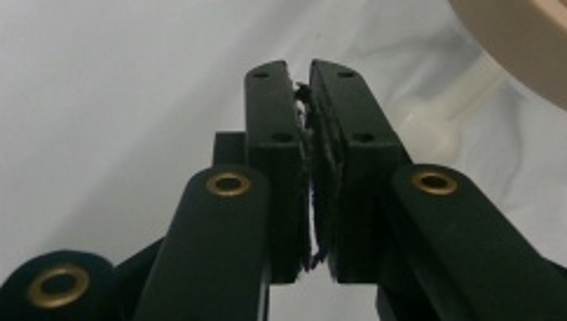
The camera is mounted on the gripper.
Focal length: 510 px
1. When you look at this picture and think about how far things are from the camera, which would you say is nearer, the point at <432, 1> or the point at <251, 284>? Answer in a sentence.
Between the point at <432, 1> and the point at <251, 284>, the one closer to the camera is the point at <251, 284>.
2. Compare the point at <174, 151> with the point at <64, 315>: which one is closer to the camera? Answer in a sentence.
Checking the point at <174, 151> against the point at <64, 315>, the one with less depth is the point at <64, 315>.
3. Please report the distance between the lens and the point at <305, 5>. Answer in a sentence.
The distance between the lens and the point at <305, 5> is 7.8 inches.
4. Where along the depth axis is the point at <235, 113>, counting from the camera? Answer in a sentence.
Relative to the camera, the point at <235, 113> sits at a depth of 6.8 inches.
